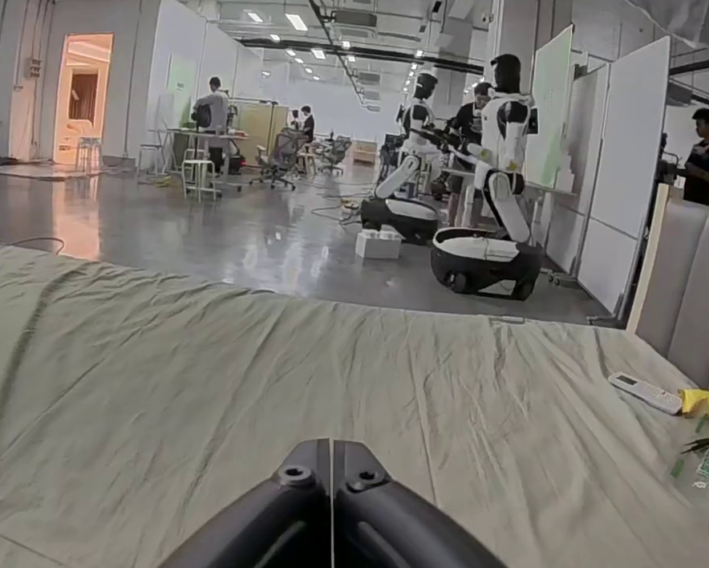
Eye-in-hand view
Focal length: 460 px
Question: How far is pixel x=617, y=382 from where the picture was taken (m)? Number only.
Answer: 0.75

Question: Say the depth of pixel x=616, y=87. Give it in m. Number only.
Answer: 2.74

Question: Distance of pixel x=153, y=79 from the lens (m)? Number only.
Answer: 6.06

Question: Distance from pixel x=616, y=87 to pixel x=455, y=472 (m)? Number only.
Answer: 3.28

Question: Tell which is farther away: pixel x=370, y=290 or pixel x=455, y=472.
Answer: pixel x=370, y=290

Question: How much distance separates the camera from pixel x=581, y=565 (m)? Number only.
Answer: 0.37

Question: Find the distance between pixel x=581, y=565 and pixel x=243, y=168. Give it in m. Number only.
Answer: 6.73

